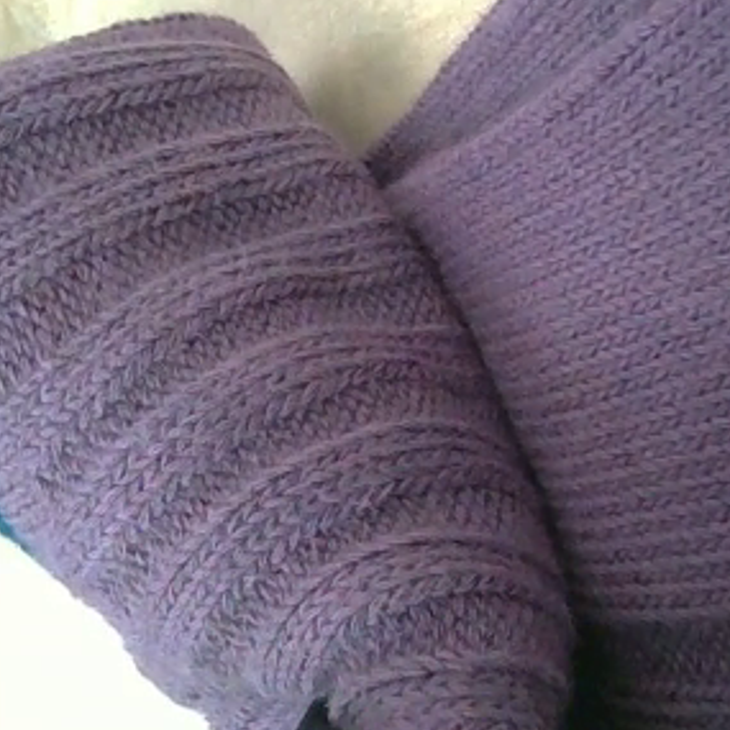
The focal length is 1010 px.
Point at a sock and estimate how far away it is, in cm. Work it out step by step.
Location: (78, 285)
Edges: (61, 579), (349, 159)
Size in the image = √((349 − 61)² + (579 − 159)²) = 509 px
Physical size ≈ 4.6 cm
Depth = focal length × physical size / size in the image = 1010 × 4.6 / 509 = 9.1 cm
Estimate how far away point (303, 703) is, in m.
0.082
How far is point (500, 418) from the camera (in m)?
0.096
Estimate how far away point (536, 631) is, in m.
0.082
